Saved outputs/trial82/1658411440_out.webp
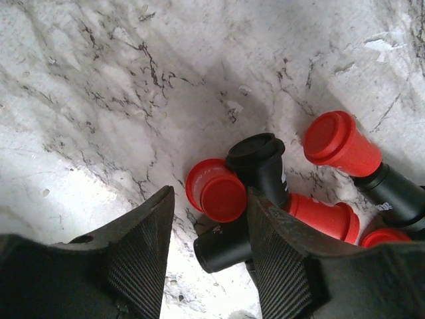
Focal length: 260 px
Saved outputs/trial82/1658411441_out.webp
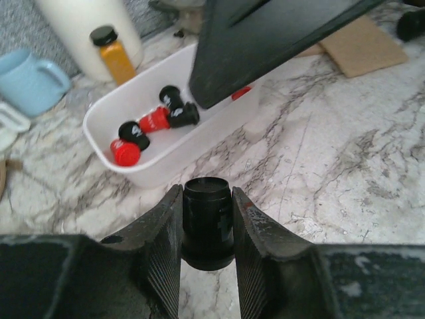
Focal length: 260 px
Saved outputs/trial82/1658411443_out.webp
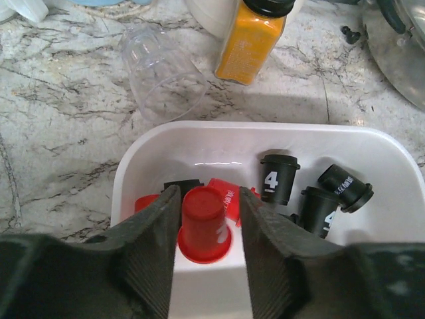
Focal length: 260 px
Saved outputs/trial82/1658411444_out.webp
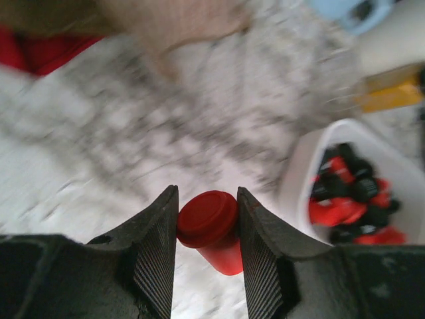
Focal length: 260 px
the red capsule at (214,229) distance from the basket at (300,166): 8.9 inches.
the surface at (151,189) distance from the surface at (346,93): 13.4 inches.
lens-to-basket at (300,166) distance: 12.6 inches.
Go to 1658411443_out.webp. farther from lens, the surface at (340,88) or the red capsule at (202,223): The surface at (340,88).
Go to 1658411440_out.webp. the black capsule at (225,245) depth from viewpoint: 6.0 inches.
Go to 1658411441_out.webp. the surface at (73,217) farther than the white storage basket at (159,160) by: 2.0 inches.
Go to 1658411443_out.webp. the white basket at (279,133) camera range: 8.1 inches.
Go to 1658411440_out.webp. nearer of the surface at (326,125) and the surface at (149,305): The surface at (149,305).
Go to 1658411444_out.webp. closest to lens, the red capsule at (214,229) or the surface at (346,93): The red capsule at (214,229).
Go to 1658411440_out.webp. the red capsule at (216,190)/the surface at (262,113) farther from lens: The surface at (262,113).
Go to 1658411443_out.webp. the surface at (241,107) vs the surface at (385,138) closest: The surface at (385,138).
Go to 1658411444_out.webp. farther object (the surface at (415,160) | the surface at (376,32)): The surface at (415,160).
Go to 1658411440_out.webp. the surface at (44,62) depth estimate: 6.1 inches.
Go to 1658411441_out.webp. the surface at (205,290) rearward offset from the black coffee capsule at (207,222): 5.3 inches.
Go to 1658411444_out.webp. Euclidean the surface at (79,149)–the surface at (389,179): 17.9 inches.
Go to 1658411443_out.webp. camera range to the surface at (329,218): 8.9 inches.
